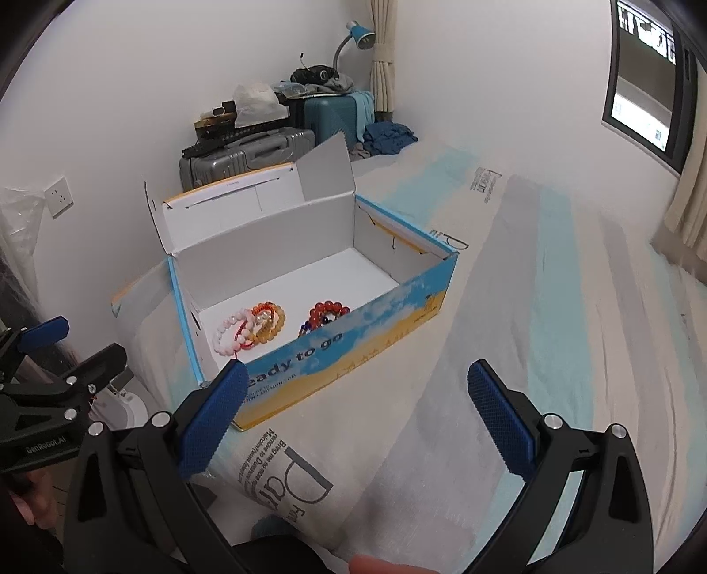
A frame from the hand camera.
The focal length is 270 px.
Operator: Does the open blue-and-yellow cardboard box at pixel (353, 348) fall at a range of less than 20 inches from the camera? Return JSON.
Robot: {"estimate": true}
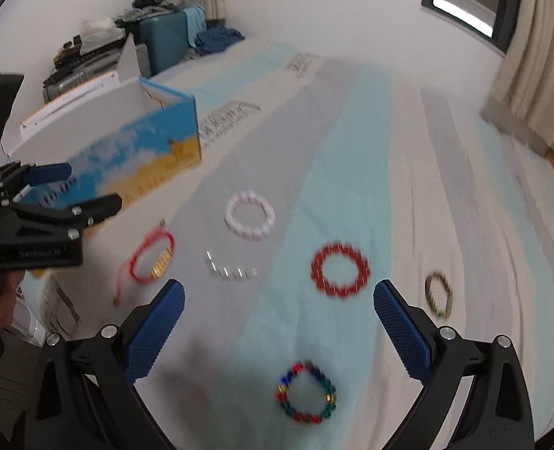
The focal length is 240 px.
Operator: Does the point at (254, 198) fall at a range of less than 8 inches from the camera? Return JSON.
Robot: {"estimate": false}
